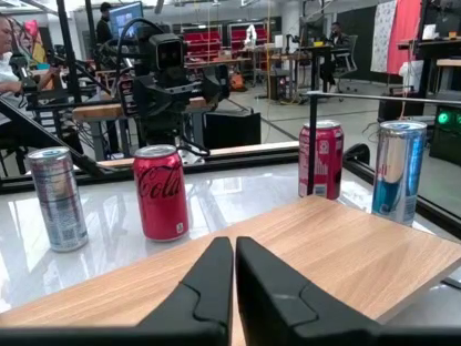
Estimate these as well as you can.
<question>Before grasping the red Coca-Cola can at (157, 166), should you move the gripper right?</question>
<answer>No</answer>
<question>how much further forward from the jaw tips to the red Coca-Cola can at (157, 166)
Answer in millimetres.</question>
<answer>345 millimeters</answer>
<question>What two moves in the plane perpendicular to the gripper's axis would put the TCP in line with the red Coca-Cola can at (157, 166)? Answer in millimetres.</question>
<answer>60 millimeters to the left, 64 millimeters down</answer>
